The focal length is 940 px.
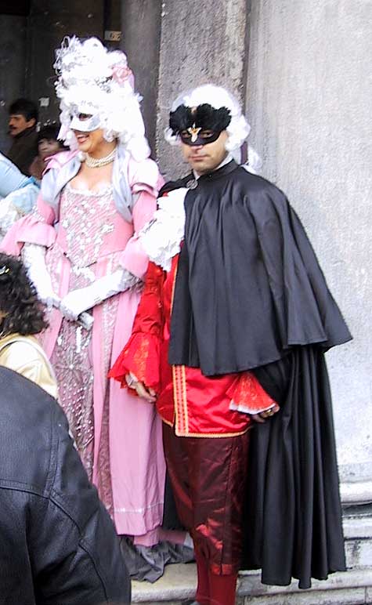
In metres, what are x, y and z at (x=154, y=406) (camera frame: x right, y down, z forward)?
(-0.11, 0.37, 3.36)

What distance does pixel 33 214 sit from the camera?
3523 mm

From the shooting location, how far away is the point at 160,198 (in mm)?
3182

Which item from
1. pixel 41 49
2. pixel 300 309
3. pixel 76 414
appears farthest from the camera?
pixel 41 49

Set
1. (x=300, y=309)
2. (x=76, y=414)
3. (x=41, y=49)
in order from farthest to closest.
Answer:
(x=41, y=49) > (x=76, y=414) > (x=300, y=309)

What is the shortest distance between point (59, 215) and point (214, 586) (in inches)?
56.1

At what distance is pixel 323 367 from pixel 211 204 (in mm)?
640

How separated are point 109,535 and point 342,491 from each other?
6.89ft

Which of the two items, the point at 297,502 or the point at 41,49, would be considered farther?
the point at 41,49

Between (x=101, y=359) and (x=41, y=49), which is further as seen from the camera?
(x=41, y=49)

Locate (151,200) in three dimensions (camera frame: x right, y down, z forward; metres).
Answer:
(-0.12, -0.36, 3.28)

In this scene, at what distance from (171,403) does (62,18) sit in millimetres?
4786

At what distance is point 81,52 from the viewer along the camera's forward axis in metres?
3.23

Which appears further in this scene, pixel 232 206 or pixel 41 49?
pixel 41 49

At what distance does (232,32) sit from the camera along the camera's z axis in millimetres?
3514

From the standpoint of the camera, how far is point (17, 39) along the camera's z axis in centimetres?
720

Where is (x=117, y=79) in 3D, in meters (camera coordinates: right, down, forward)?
(-0.24, -0.78, 3.28)

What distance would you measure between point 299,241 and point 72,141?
958 millimetres

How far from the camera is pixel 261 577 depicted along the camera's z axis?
10.1 feet

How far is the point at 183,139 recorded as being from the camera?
3031 mm

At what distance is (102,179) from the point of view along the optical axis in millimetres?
3361

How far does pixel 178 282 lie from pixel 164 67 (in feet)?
3.30

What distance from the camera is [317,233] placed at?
11.7 feet
